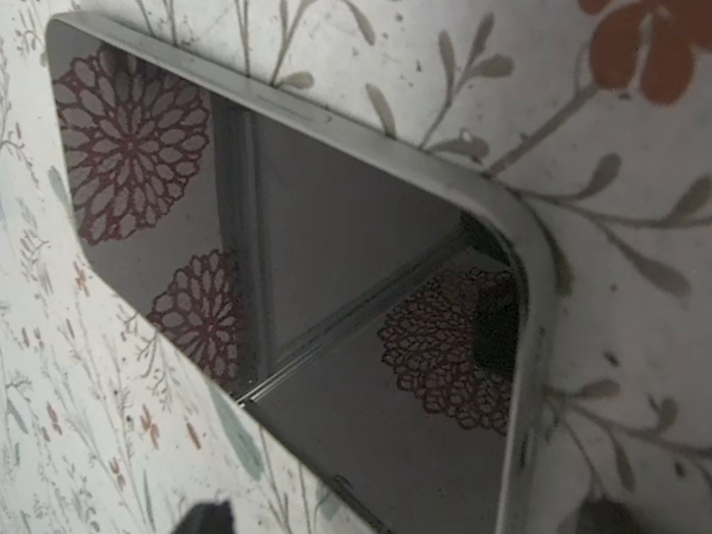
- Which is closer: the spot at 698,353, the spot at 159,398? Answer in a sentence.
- Of the spot at 159,398 and the spot at 698,353, the one nearer the lens is the spot at 698,353.
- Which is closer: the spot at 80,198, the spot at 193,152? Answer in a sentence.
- Of the spot at 193,152 and the spot at 80,198, the one nearer the lens is the spot at 193,152.
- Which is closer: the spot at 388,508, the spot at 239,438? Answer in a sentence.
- Of the spot at 239,438 and the spot at 388,508, the one nearer the lens is the spot at 388,508.
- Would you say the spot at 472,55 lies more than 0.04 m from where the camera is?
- yep
